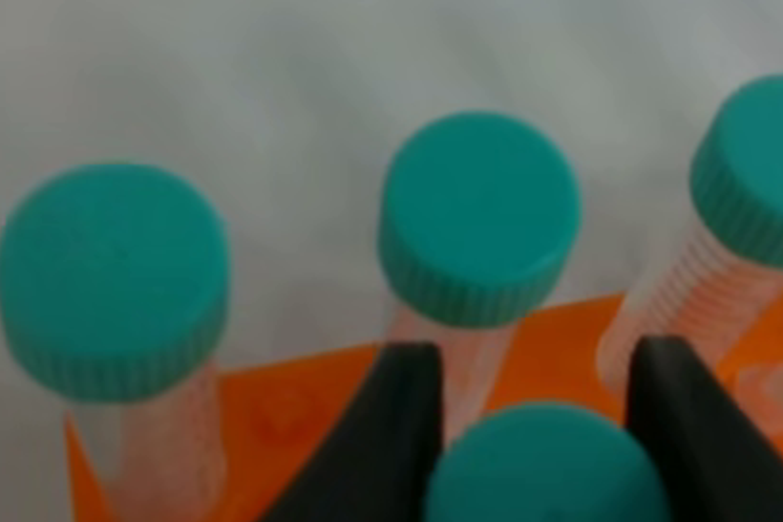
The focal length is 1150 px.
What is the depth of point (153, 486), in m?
0.149
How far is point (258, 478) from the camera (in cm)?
17.4
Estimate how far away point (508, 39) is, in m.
0.290
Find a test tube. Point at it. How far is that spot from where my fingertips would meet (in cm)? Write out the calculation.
Where the fingertips would meet: pixel (536, 421), depth ≈ 12.4 cm
Test tube: pixel (547, 503), depth ≈ 9.5 cm
Ahead = object depth - fingertip depth = 9.5 - 12.4 = -2.9 cm
Right of the fingertips ≈ 0.0 cm
Down from the fingertips ≈ 0.0 cm
Distance = √(ahead² + right² + down²) = √((-2.9)² + 0.0² + 0.0²) = 2.9 cm
